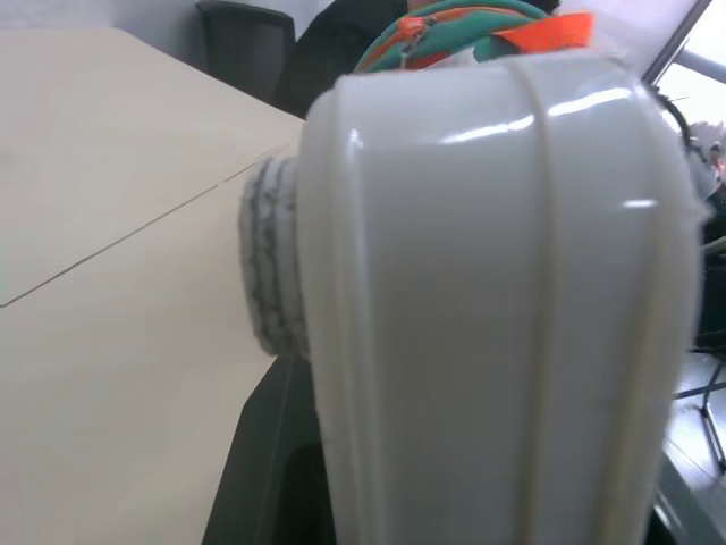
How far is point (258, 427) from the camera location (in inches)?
2.42

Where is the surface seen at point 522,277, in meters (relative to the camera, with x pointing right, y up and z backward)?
(0.018, 0.000, -0.050)

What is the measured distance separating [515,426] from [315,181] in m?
0.038

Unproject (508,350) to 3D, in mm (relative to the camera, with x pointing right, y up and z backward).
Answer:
(17, -9, -52)

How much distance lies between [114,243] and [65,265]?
0.130ft

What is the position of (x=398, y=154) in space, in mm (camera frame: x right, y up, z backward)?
(4, 14, -51)

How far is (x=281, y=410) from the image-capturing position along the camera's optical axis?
0.205ft

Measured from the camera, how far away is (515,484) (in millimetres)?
56

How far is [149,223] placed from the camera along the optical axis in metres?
0.374

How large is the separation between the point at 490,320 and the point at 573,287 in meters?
0.010

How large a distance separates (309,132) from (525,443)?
1.83 inches

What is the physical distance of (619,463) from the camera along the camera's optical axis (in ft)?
0.180

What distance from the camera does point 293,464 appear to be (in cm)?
5.8

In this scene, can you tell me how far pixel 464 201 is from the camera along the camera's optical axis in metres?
0.050

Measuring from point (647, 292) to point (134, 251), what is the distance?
1.190ft

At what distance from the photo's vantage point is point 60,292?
11.61 inches

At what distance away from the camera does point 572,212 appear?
49 millimetres

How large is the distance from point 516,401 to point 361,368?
0.063 feet
